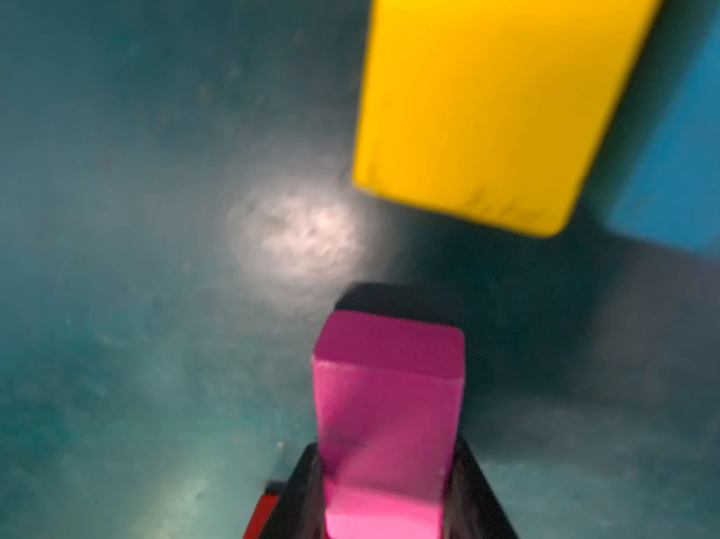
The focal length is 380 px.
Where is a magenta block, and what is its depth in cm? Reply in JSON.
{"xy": [389, 366], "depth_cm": 7.0}
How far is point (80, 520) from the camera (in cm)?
16.2
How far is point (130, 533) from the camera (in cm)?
15.8
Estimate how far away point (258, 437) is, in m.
0.111
